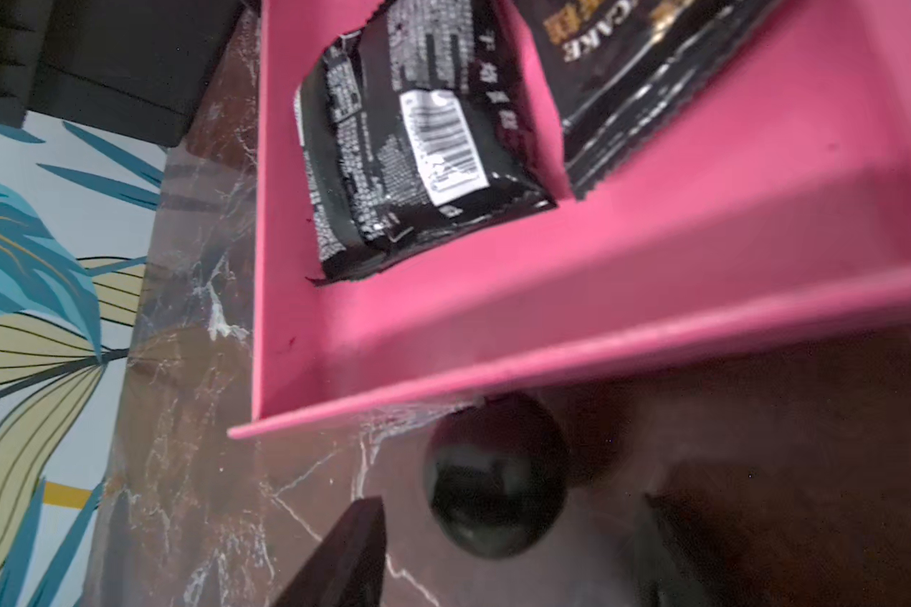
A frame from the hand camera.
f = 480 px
**Question:** how far is the black cookie packet at (x=416, y=135) in front of gripper along the direction its pointing
[A] 1.1 centimeters [B] 5.4 centimeters [C] 2.5 centimeters [D] 12.0 centimeters
**Answer:** [B] 5.4 centimeters

**Question:** Would the tool's pointing direction hit within 4 centimeters of the black cookie packet at (x=416, y=135)?
[A] Yes [B] No
**Answer:** [B] No

**Question:** How far am I from the round black knob, measured at the fingertips?
**Answer:** 1.5 centimeters.

